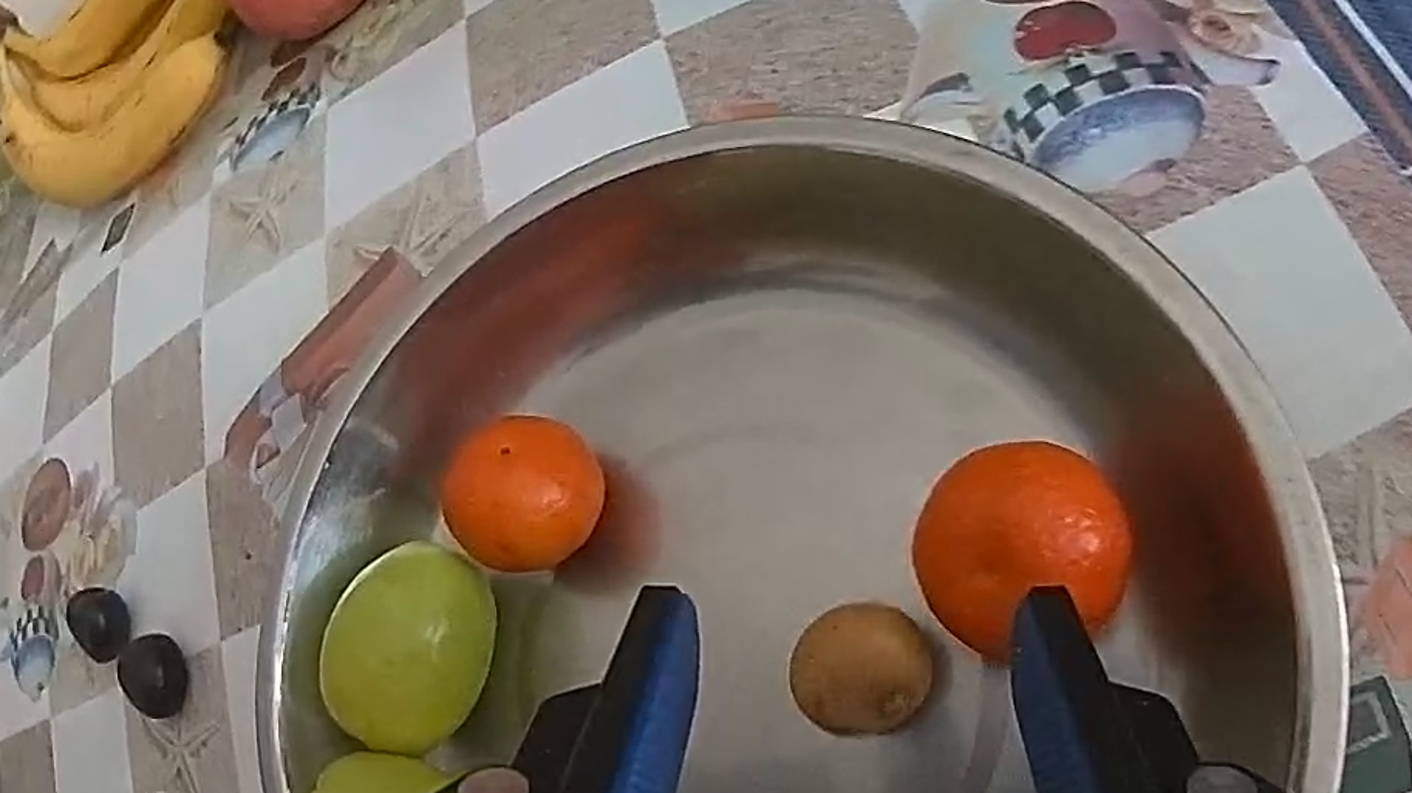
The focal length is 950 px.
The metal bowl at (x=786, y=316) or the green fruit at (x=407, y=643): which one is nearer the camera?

The green fruit

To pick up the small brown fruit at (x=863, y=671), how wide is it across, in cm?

3 centimetres

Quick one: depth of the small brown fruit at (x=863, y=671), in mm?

167 millimetres

